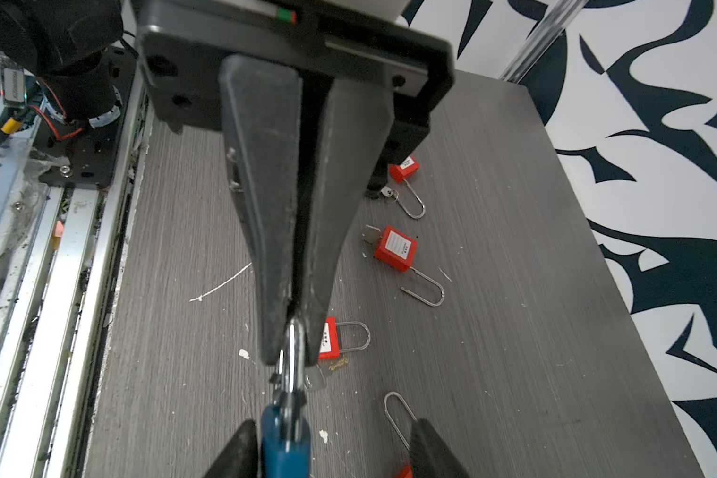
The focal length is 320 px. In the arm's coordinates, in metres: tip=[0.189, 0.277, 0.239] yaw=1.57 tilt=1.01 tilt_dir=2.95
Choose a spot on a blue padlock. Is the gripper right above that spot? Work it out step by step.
Blue padlock: pixel (285, 468)
Going straight down, the gripper lands at: (259, 441)
Error right in the picture ≈ -0.016 m (measured parallel to the ground, though from here the point appears right of the landing spot)
Error up in the picture ≈ -0.007 m
Picture right, in the arm's axes = (cos(yaw), sin(yaw)) = (cos(1.57), sin(1.57)) = (0.001, 1.000)
Picture up, in the arm's axes = (-sin(yaw), cos(yaw)) = (-1.000, 0.001)
Move = error right · picture right + error up · picture up = -0.016 · (0.001, 1.000) + (-0.007) · (-1.000, 0.001) = (0.007, -0.016) m
Target = tip + move = (0.189, 0.277) + (0.007, -0.016) = (0.196, 0.261) m
Distance to move = √(0.007² + (-0.016)²) = 0.017 m
Lined up (within 0.02 m)? 0.017 < 0.02, so yes
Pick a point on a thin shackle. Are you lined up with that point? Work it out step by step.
Thin shackle: pixel (396, 416)
Going straight down, the gripper lands at: (259, 441)
Error right in the picture ≈ 0.138 m
Error up in the picture ≈ 0.020 m
Picture right, in the arm's axes = (cos(yaw), sin(yaw)) = (cos(1.57), sin(1.57)) = (0.001, 1.000)
Picture up, in the arm's axes = (-sin(yaw), cos(yaw)) = (-1.000, 0.001)
Move = error right · picture right + error up · picture up = 0.138 · (0.001, 1.000) + 0.020 · (-1.000, 0.001) = (-0.020, 0.138) m
Target = tip + move = (0.189, 0.277) + (-0.020, 0.138) = (0.169, 0.415) m
Distance to move = √((-0.020)² + 0.138²) = 0.139 m
Lined up (within 0.02 m)? 0.139 ≥ 0.02, so no
